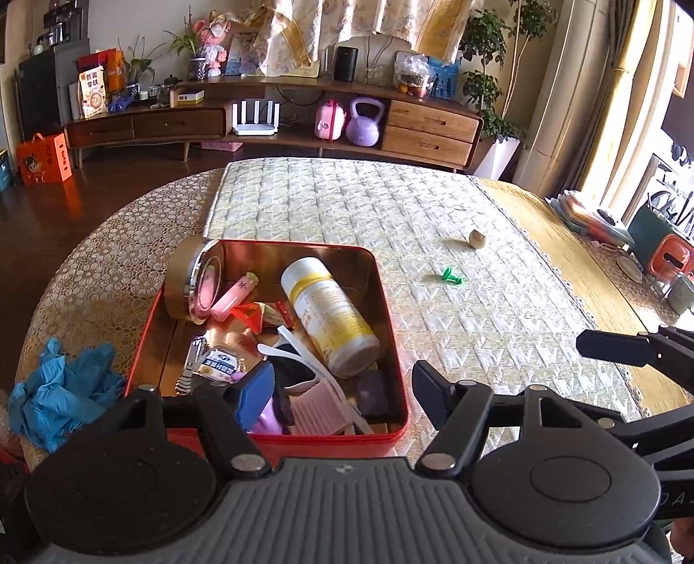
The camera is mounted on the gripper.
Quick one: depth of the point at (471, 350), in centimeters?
31.2

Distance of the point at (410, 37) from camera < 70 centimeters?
Nope

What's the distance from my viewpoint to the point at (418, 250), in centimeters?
42.6

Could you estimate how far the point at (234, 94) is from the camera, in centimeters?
148.2

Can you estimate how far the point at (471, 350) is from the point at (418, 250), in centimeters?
16.4

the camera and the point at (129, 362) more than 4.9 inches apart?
Yep

